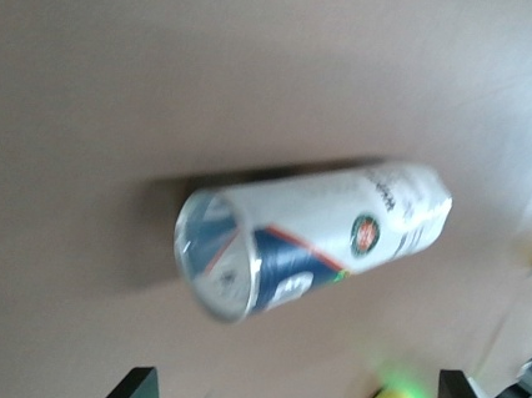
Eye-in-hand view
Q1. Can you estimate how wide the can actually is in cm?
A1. 7.0

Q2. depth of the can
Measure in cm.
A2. 28.3

